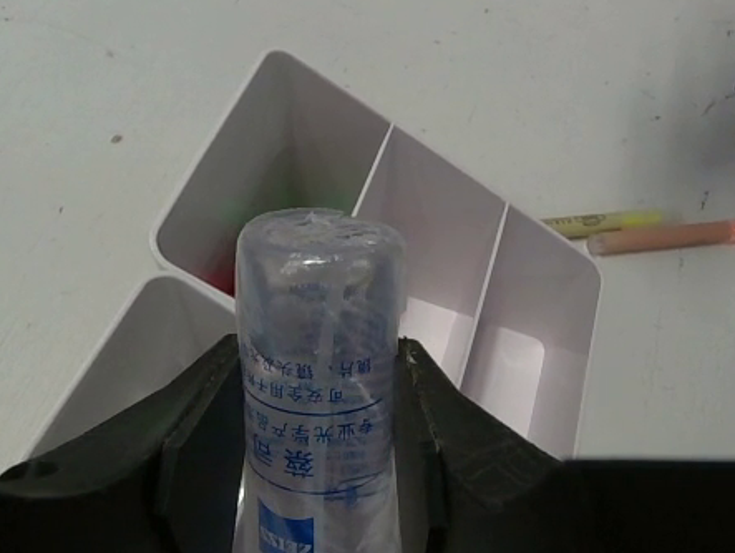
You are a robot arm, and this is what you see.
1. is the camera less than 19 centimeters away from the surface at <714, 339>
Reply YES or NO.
NO
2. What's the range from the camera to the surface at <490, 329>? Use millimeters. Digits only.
327
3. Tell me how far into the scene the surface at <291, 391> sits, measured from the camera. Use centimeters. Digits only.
12.5
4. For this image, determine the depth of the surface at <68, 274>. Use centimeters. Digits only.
32.5
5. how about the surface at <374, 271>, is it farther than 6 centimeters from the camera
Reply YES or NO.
YES
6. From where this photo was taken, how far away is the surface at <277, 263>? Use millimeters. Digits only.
119
